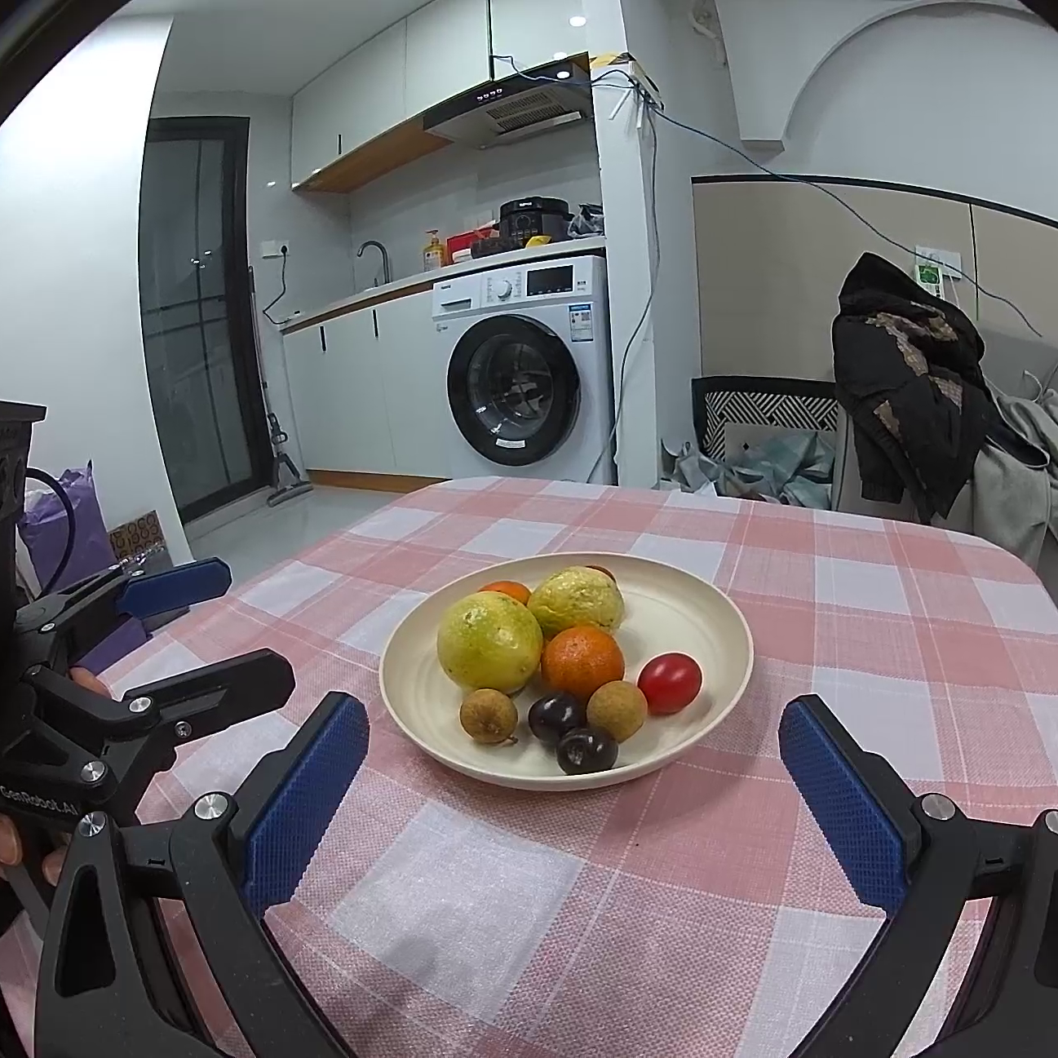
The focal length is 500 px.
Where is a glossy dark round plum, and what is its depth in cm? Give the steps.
Pixel: (557, 713)
Edges: (533, 733), (579, 700)
Span in pixels = √((579 - 533)² + (733 - 700)²) = 57 px
Real span ≈ 2.5 cm
Depth = focal length · real span / span in pixels = 500 · 2.5 / 57 = 21.9 cm
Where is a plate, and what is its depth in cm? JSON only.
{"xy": [675, 610], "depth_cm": 30.7}
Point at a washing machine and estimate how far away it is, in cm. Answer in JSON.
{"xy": [525, 334], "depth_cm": 137.4}
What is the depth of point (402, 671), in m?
0.26
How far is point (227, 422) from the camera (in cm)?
202.0
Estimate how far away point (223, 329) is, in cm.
184.5
